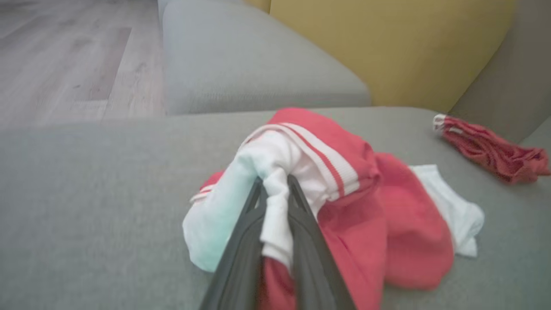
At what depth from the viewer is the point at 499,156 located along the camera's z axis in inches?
11.59

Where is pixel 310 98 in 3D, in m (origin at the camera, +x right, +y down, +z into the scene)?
(0.086, -0.166, 0.526)

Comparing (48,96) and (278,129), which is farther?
(48,96)

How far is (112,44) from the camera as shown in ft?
4.40

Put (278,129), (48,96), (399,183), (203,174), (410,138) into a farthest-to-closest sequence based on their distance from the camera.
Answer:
(48,96) > (410,138) > (203,174) > (399,183) > (278,129)

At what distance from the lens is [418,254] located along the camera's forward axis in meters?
0.16

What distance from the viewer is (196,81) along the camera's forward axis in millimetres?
453

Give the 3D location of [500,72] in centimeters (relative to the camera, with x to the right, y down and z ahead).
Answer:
(68.4, -28.3, 59.9)

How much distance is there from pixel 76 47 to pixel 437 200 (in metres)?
1.90

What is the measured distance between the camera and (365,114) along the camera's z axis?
0.40 meters

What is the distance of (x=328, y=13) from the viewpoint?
32.14 inches

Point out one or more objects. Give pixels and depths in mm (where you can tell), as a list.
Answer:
- red-and-white garment (387, 223)
- grey sofa cushion (86, 207): 164 mm

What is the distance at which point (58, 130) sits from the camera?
233 mm

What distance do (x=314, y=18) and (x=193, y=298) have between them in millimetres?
1075

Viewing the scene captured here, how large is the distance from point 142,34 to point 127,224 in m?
1.99

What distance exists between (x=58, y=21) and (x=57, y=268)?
94.01 inches

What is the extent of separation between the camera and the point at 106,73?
105.9cm
